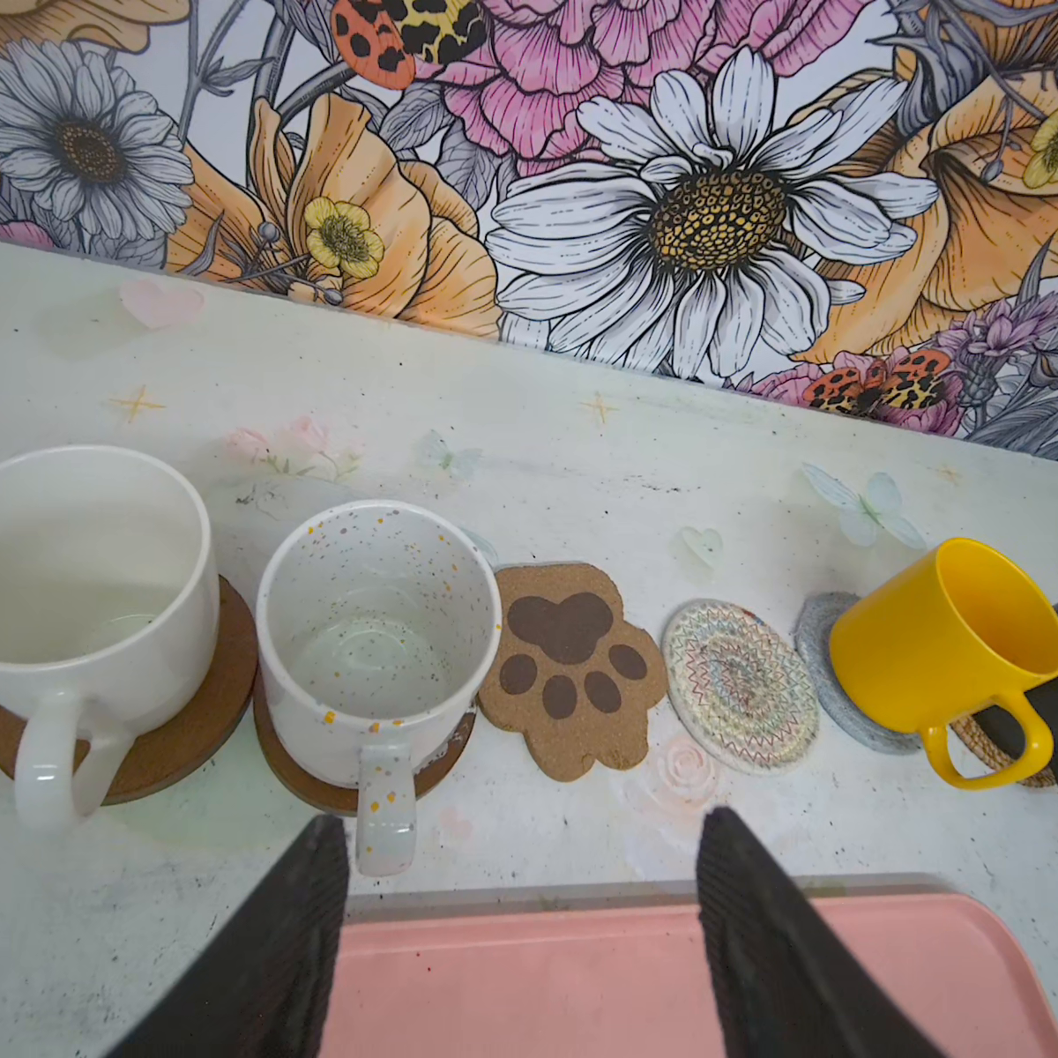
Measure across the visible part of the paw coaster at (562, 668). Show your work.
True span ≈ 12.7 cm
Edge pixels: (558, 781), (591, 566)
Span in pixels = √((591 - 558)² + (781 - 566)²) = 218 px
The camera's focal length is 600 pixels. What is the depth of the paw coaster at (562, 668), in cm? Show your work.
Distance from the camera = focal length · true span / span in pixels = 600 · 12.7 / 218 = 35.0 cm
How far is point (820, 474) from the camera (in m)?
0.531
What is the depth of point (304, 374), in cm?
42.3
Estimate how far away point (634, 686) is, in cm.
34.7
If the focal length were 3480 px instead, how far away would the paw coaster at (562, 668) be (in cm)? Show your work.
Distance from the camera = focal length · true span / span in pixels = 3480 · 12.7 / 218 = 202.7 cm
